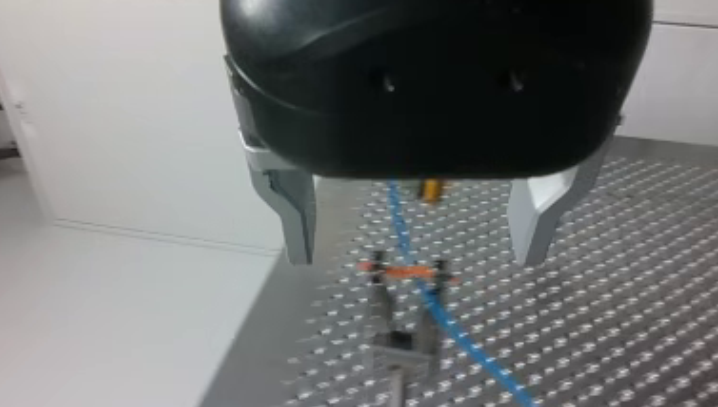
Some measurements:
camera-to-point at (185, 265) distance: 1.64 meters
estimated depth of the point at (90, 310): 1.49 meters
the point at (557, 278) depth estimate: 0.49 meters
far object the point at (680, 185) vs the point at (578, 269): The point at (680, 185)
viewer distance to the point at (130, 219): 1.70 meters
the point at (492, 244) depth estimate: 0.53 meters
